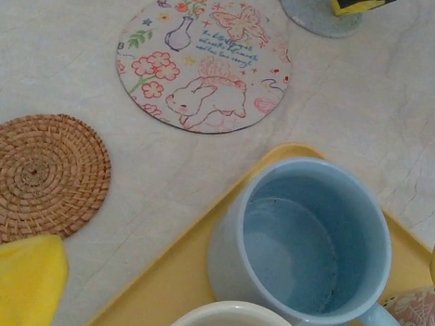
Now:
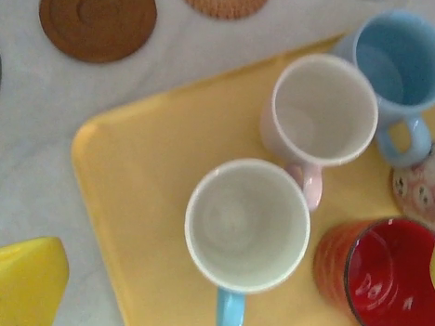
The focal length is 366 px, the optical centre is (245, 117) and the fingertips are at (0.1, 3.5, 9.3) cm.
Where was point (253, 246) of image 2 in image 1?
out of view
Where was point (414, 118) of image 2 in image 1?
[371, 311]
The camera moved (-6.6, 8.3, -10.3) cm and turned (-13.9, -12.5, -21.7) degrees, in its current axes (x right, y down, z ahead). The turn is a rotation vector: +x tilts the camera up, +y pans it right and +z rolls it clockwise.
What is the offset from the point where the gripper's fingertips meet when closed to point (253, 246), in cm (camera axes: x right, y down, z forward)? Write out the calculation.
In image 1: out of view, so can't triangulate
Depth by eye ≈ 31.0 cm
Right of the camera = (x - centre x) * depth / focal length = (253 - 245) * 31.0 / 366 = 0.7 cm
Down from the camera = (y - centre y) * depth / focal length = (246 - 117) * 31.0 / 366 = 10.9 cm
From the fingertips = (right, down, depth) - fingertips = (0.7, 10.9, 31.0) - (0.1, 3.5, 9.3) = (0.6, 7.4, 21.7) cm
Between the fingers? no
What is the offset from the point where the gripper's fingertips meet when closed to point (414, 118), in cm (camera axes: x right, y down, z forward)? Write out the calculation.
In image 1: (371, 311)
Lens distortion: small
Without the rotation = (371, 311) rotated by (13.9, 12.5, 21.7) degrees = (382, 265)
Shift in y = 265 - 118 = 147 px
Pixels from centre = 265 - 117 = 148 px
Depth = (focal length * move down - pixels from centre * move ahead) / shift = (366 * 8.3 - 148 * (-10.3)) / 147 = (3037.8 - (-1524.4)) / 147 = 4562.2 / 147 = 31.0 cm
Right of the camera = (x - centre x) * depth / focal length = (414 - 245) * 31.0 / 366 = 14.3 cm
Down from the camera = (y - centre y) * depth / focal length = (118 - 117) * 31.0 / 366 = 0.1 cm
From the fingertips = (right, down, depth) - fingertips = (14.3, 0.1, 31.0) - (0.1, 3.5, 9.3) = (14.2, -3.4, 21.7) cm
Between the fingers? no
